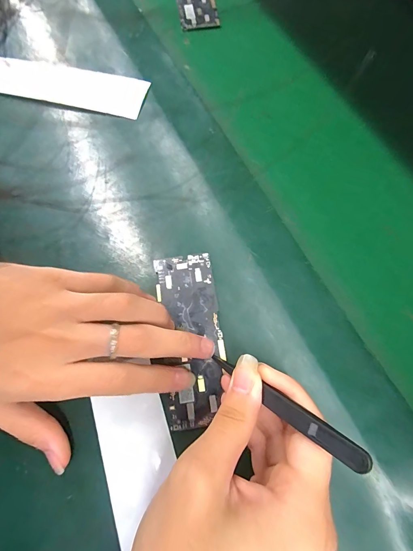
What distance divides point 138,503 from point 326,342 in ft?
0.547

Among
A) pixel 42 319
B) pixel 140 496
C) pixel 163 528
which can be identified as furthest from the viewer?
pixel 140 496

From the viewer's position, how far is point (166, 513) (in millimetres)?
138

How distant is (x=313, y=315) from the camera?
0.731 feet

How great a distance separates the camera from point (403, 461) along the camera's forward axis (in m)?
0.189

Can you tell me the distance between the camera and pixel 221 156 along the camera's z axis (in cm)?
27.3

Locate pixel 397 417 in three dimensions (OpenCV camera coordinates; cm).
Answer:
(12.8, 9.4, 20.0)

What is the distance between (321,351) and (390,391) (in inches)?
2.02

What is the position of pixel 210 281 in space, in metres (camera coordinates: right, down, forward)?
(0.003, 0.005, 0.236)

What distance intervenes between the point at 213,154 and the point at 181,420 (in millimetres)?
221

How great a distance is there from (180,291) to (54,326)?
9.2 centimetres

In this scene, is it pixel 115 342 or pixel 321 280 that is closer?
pixel 115 342

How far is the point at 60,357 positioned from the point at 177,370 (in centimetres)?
7.3

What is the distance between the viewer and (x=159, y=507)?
5.55 inches

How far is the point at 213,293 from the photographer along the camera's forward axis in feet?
0.765

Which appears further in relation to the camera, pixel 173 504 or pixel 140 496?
pixel 140 496

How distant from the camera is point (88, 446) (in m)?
0.202

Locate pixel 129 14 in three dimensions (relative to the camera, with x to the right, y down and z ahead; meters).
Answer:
(-0.086, -0.292, 0.336)

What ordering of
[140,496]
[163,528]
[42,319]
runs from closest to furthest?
[163,528] < [42,319] < [140,496]

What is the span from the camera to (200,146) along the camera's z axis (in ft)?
0.903

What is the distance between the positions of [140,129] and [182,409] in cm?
25.2

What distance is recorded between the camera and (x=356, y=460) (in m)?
0.130

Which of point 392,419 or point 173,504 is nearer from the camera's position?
point 173,504
